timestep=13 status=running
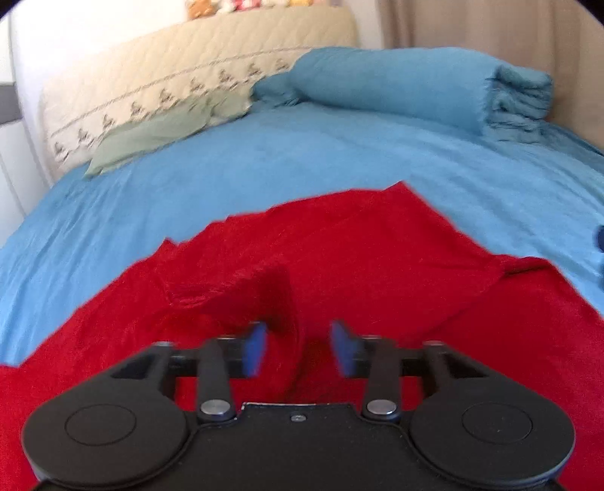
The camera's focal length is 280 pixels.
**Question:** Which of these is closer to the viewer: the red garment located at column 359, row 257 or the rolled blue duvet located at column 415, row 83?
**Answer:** the red garment

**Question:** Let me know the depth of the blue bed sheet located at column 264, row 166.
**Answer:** approximately 45.9 centimeters

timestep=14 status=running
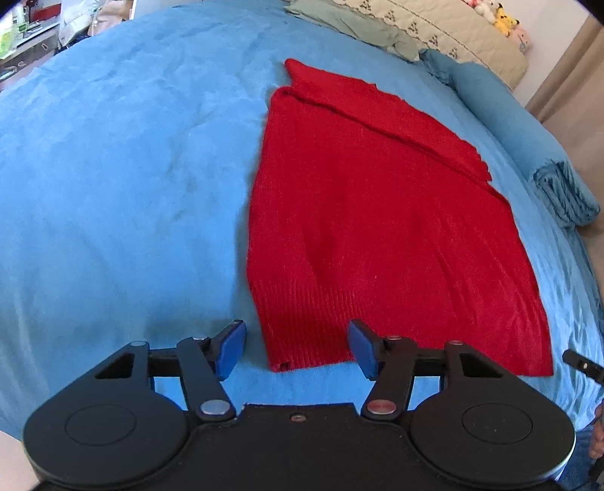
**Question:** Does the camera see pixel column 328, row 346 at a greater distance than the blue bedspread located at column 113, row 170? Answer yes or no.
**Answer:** no

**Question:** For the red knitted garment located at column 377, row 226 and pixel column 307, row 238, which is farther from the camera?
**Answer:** the red knitted garment located at column 377, row 226

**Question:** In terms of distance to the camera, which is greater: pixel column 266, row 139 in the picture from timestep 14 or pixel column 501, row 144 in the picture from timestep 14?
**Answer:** pixel column 501, row 144 in the picture from timestep 14

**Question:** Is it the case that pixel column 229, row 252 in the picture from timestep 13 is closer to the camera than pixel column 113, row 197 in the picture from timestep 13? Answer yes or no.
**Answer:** yes

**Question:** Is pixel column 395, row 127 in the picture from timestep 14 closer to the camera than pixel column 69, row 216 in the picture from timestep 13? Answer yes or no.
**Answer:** yes

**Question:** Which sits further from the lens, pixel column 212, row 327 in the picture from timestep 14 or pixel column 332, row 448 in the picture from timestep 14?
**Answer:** pixel column 212, row 327 in the picture from timestep 14

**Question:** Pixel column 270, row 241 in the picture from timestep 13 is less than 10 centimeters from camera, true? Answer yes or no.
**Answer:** no

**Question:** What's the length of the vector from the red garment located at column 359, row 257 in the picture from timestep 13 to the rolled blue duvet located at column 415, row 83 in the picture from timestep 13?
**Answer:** approximately 46.6 centimeters

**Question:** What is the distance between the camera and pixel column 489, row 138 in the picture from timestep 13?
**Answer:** approximately 38.7 centimeters

